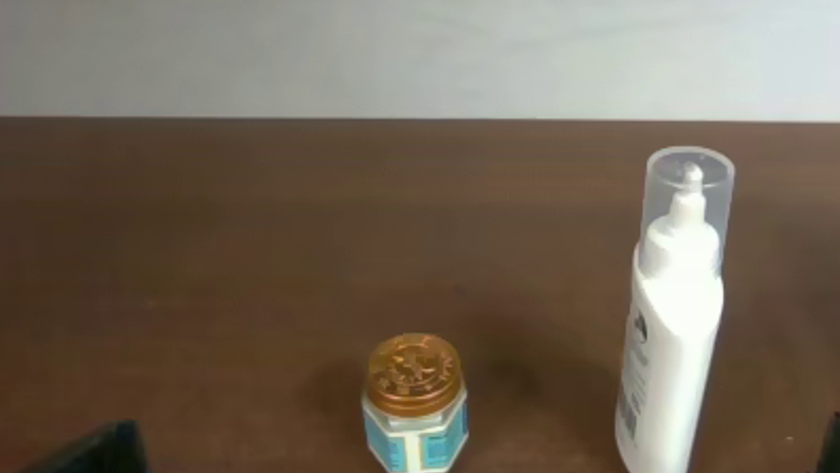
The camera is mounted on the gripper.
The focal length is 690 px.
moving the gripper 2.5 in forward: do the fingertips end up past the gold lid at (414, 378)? no
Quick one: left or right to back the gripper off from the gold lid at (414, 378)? right
